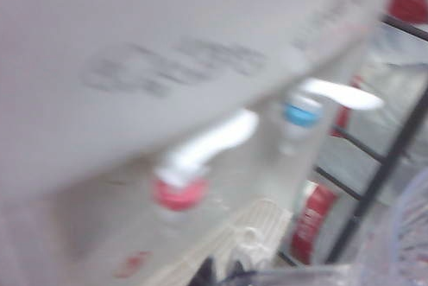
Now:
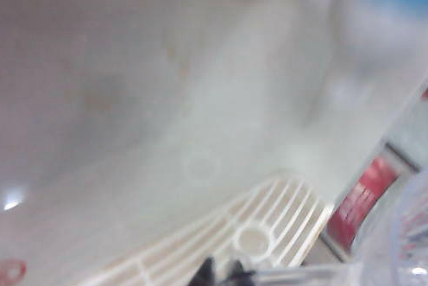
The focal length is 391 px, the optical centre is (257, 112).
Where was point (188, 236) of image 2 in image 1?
[212, 241]
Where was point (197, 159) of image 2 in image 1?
[220, 191]
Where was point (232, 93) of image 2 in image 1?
[236, 156]
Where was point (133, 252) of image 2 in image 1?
[185, 252]
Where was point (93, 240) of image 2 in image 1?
[174, 241]
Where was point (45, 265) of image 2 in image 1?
[154, 256]
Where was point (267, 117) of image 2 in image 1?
[251, 165]
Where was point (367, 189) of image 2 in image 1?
[317, 211]
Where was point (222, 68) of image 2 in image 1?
[233, 147]
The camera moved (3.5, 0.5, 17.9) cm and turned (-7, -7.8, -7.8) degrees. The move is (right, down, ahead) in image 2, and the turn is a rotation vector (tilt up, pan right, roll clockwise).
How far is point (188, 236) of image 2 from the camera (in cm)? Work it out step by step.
Match in image 1: (212, 241)
Lens distortion: small
Corrected for the turn = (212, 241) rotated by (7, 7.8, 7.8) degrees = (253, 186)
Shift in x = 253 - 188 = 65 px
Pixels from centre = 253 - 257 = -4 px
Depth = (focal length · move right - pixels from centre · move ahead) / shift = (391 · 3.5 - (-4) · 17.9) / 65 = (1368.5 - (-71.6)) / 65 = 1440.1 / 65 = 22.2 cm
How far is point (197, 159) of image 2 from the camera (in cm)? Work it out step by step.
Match in image 1: (220, 191)
Lens distortion: small
Corrected for the turn = (220, 191) rotated by (7, 7.8, 7.8) degrees = (266, 140)
Shift in x = 266 - 197 = 69 px
Pixels from centre = 266 - 257 = 9 px
Depth = (focal length · move right - pixels from centre · move ahead) / shift = (391 · 3.5 - 9 · 17.9) / 69 = (1368.5 - 161.1) / 69 = 1207.4 / 69 = 17.5 cm
